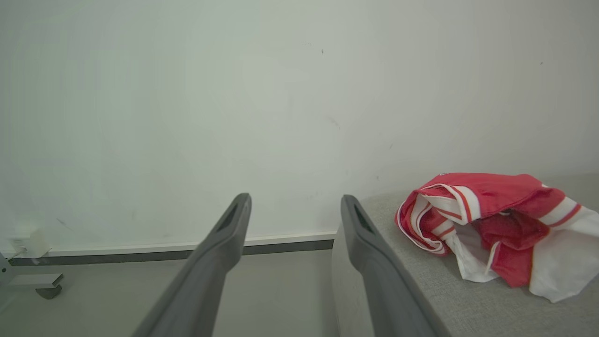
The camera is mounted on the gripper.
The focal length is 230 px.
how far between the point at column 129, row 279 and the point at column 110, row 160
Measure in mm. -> ~394 mm
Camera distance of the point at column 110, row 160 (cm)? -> ~62.8 cm
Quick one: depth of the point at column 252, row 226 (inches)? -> ~29.2 in
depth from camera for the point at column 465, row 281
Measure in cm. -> ~23.8 cm
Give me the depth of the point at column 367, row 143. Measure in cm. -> ~61.7 cm
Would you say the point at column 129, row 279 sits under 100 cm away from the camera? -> Yes
